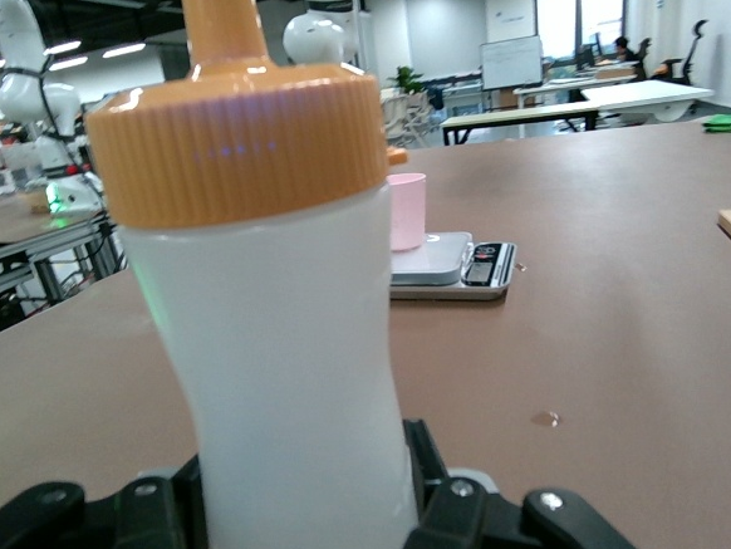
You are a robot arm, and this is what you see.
the surface at <3, 39> farther than the surface at <232, 205> by (inches): 50.5
the bottle at <273, 327> → the surface at <232, 205> length (inches): 0.8
closer: the bottle at <273, 327> or the surface at <34, 128>: bottle at <273, 327>
the surface at <538, 238> camera depth (inches): 27.0
straight-line distance the surface at <161, 187> to the surface at <538, 238> (inches): 26.5
